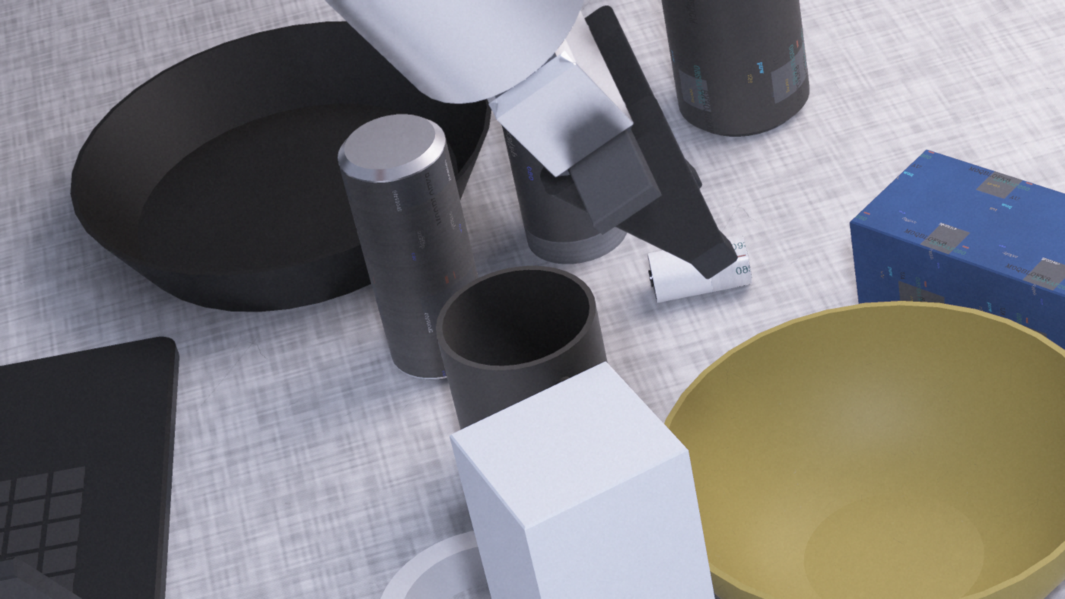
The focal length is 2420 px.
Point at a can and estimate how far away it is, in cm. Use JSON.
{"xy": [408, 232], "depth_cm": 117.1}
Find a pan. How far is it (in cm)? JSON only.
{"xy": [252, 166], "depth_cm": 140.8}
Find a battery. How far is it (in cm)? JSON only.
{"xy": [688, 282], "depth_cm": 123.6}
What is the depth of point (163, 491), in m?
1.187
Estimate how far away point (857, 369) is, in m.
1.125
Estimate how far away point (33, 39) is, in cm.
157.4
